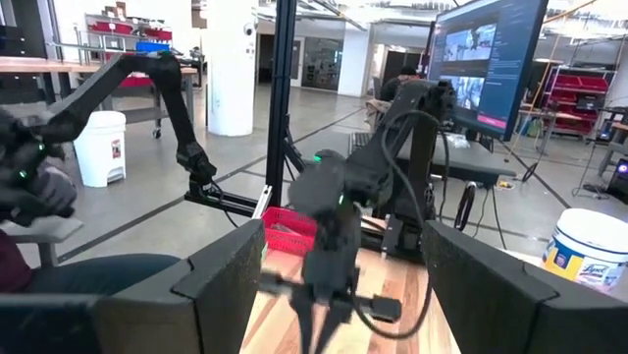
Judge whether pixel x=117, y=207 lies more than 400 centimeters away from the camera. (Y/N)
N.
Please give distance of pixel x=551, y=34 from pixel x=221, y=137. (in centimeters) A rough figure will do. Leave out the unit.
531
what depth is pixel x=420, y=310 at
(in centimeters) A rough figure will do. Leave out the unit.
61
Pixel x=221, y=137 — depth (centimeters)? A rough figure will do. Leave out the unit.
461
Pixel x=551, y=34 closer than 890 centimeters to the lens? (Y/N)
Y.
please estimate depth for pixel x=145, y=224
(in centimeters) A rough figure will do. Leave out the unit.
229
